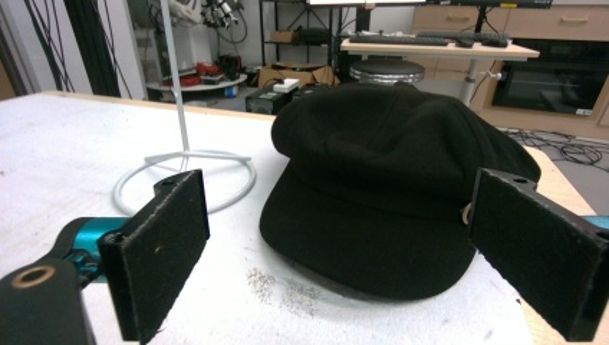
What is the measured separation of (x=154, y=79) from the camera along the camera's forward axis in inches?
112.91

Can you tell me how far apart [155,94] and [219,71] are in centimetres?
61.6

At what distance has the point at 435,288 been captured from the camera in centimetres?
19.4

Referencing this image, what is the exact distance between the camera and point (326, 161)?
0.703 feet

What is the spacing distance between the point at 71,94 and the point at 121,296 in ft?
2.507

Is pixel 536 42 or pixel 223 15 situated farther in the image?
pixel 223 15

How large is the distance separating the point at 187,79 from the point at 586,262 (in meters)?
3.118

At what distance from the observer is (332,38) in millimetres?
3005

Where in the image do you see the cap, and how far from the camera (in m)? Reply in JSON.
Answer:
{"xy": [388, 178], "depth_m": 0.200}

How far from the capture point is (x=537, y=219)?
73 mm

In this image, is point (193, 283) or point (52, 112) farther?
point (52, 112)

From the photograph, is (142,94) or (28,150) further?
(142,94)

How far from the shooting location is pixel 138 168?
13.09 inches

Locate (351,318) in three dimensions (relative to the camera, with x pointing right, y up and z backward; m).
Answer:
(0.027, -0.086, -0.182)

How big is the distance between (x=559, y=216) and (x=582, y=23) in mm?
2644

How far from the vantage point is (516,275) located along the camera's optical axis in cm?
8.0

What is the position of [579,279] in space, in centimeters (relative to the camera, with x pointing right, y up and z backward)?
(5.5, -2.2, -6.2)

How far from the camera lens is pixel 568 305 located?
65 millimetres
